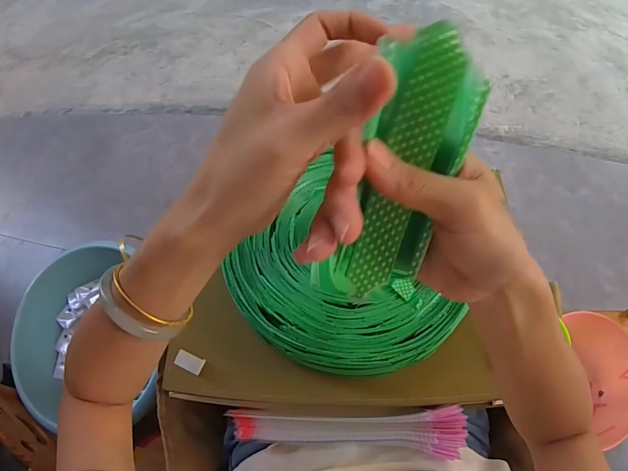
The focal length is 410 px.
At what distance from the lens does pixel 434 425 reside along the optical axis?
391 mm

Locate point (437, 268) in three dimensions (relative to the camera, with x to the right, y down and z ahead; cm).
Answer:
(6.3, 1.7, 20.2)

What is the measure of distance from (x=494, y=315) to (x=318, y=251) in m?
0.12

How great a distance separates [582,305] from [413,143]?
3.392 feet

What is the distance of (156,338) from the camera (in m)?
0.23

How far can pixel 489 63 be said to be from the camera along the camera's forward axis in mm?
1496

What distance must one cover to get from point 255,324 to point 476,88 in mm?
338

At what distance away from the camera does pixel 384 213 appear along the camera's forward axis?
19.7 cm

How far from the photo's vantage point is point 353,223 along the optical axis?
0.17 meters

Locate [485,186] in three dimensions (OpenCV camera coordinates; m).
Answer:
(0.078, -0.022, 0.175)

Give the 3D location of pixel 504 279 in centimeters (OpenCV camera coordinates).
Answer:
(9.4, 2.2, 18.7)

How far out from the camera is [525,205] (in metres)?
1.13

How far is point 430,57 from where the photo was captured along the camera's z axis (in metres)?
0.16

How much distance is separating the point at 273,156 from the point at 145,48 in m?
1.94

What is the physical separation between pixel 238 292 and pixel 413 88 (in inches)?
13.19

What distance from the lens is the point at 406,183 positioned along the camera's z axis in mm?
173

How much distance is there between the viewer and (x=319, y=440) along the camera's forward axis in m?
0.40
